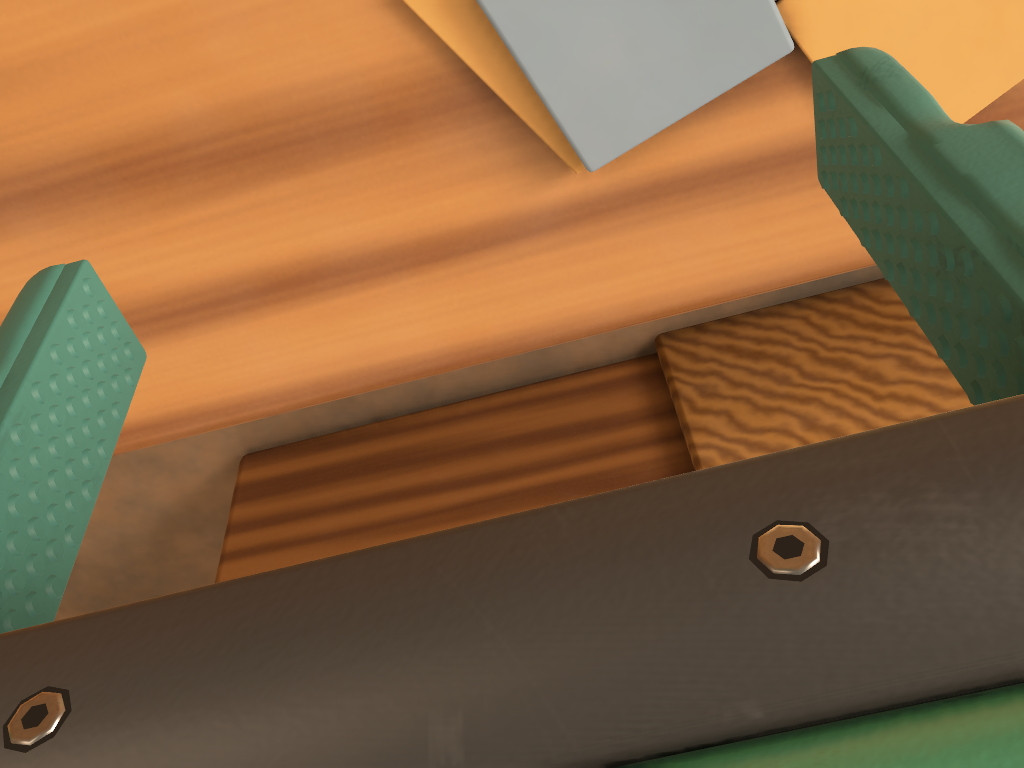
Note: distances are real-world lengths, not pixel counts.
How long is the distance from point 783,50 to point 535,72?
8.3cm

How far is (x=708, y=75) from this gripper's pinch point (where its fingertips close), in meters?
0.207

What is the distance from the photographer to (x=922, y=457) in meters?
0.063

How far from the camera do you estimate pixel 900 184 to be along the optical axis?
11.3 centimetres

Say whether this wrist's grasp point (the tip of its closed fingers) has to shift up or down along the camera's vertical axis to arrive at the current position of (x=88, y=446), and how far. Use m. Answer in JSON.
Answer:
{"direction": "down", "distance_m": 0.034}

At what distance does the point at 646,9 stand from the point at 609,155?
0.051 meters

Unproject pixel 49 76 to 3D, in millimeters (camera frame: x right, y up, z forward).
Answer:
(-153, 102, 323)

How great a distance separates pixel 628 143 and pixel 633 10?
46 mm

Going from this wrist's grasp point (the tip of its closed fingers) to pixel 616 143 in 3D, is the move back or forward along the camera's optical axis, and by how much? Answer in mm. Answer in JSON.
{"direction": "forward", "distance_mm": 189}

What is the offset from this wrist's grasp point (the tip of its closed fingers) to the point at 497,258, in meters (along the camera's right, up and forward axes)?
(0.003, 0.023, 0.229)

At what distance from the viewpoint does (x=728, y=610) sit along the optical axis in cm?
5.8

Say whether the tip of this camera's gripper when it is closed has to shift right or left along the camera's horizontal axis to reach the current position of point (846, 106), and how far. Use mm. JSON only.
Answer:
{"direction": "right", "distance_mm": 53}

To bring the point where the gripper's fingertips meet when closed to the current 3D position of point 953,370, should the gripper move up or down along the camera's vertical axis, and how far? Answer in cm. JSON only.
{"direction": "down", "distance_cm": 2.4}

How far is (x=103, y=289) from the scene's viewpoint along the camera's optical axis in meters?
0.152

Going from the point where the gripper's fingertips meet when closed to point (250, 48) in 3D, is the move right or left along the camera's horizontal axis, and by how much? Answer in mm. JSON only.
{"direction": "left", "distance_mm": 78}

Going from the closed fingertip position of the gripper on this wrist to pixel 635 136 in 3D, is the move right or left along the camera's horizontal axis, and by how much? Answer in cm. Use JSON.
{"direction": "right", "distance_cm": 5.2}

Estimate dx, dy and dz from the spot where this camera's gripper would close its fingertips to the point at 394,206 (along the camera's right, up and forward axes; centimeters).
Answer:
(-3.5, 4.0, 21.2)

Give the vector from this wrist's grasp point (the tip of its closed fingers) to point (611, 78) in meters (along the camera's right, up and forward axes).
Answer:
(0.042, 0.076, 0.175)

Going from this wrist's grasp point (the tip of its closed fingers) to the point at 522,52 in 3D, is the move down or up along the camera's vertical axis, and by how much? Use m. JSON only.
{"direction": "up", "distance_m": 0.082}

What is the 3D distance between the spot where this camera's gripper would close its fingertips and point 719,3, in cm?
20.3
